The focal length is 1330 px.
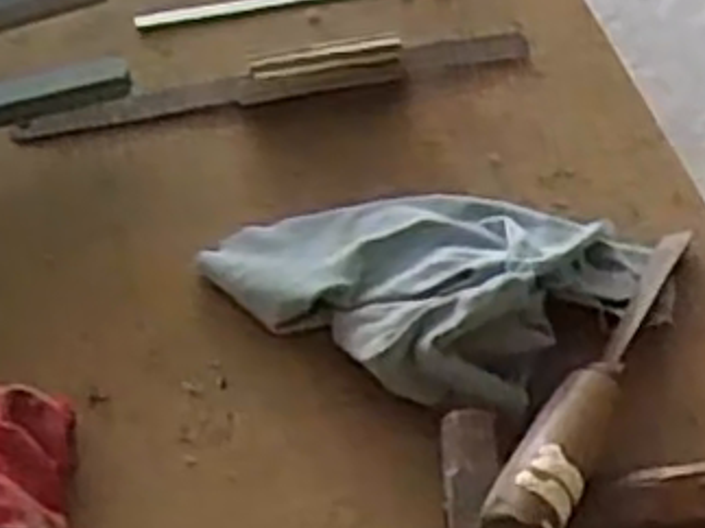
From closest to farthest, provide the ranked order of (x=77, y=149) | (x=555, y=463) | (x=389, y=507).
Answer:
(x=555, y=463)
(x=389, y=507)
(x=77, y=149)

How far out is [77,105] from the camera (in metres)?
0.73

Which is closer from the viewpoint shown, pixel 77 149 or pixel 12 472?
pixel 12 472

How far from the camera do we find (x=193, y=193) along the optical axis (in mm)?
733

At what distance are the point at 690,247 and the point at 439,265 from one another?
14.3 centimetres

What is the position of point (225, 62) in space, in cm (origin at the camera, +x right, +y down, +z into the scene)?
(-7.3, -11.7, 78.1)

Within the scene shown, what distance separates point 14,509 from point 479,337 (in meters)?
0.22

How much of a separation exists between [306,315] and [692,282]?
0.674 ft

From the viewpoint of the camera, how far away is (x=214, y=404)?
25.97 inches

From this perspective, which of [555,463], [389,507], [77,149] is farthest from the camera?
[77,149]

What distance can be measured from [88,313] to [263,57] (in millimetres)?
191

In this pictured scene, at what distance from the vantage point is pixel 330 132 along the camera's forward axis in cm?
75.6

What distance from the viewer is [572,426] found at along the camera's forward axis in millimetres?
591

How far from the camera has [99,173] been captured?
741 millimetres

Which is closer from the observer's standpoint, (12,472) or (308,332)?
(12,472)

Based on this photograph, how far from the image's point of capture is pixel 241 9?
2.679ft

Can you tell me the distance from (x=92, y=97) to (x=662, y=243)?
31.5 cm

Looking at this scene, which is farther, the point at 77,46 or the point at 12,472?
the point at 77,46

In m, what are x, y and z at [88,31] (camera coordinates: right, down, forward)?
(-0.152, -0.134, 0.783)

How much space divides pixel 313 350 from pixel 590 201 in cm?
17.6

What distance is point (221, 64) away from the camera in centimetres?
78.0

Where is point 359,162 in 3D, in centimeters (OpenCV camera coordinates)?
(0.4, -5.7, 74.7)

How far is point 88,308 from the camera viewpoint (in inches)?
27.00
